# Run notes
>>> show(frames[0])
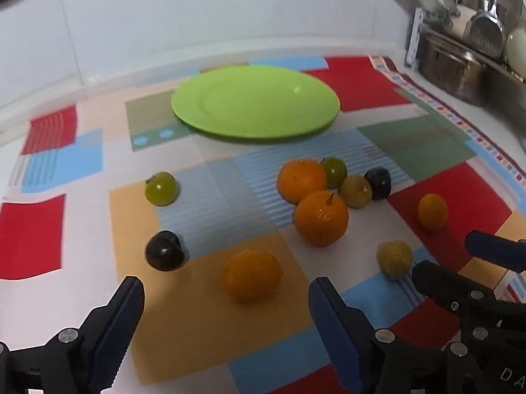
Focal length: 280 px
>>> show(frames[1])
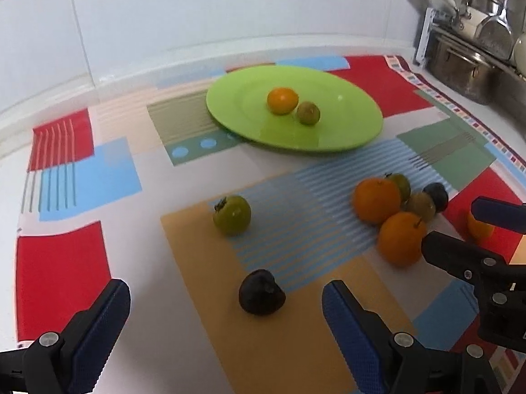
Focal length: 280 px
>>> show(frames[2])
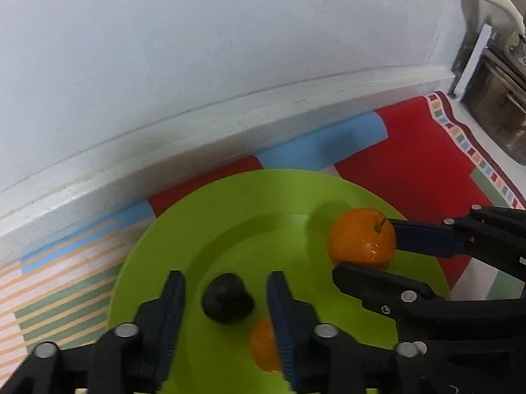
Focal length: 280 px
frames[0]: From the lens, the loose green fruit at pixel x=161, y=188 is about 22.1 cm away.
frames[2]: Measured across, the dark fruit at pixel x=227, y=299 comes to 2.5 cm.
